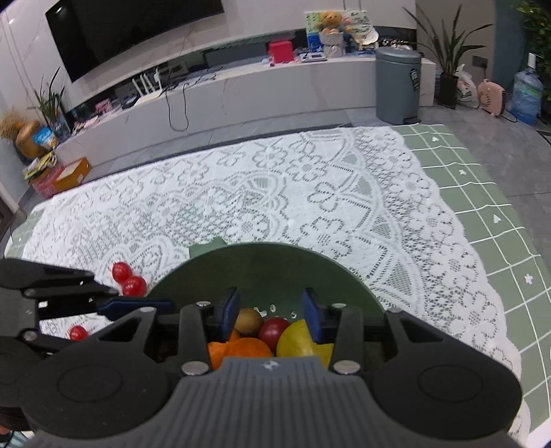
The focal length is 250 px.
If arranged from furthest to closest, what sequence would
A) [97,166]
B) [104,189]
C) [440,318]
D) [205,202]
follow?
[97,166] → [104,189] → [205,202] → [440,318]

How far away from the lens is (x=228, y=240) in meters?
0.318

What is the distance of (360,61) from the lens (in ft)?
3.872

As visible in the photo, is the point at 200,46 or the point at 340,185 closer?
the point at 340,185

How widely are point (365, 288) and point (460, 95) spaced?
186.3 cm

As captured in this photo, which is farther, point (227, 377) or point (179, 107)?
point (179, 107)

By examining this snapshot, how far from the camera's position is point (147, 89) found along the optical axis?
142.8 cm

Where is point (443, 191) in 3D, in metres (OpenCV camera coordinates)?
(0.239, -0.047, 0.309)

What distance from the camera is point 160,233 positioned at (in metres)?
0.352

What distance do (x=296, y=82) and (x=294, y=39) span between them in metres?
0.387

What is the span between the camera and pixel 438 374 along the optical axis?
46mm

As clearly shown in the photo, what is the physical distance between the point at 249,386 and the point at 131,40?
1.857 m

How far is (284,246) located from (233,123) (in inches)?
57.61

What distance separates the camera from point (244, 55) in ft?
4.719

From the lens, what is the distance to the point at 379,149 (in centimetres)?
39.5

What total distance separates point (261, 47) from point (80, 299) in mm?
1750

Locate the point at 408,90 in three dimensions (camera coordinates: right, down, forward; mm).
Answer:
(676, -679, 1060)

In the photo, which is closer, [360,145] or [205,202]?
[205,202]

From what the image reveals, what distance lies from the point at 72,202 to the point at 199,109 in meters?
1.106

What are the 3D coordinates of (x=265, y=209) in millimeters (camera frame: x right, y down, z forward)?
(-13, -19, 344)

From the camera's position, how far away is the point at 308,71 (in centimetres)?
125.2

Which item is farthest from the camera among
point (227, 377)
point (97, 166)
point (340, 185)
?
point (97, 166)

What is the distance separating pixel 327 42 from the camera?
122.8 centimetres
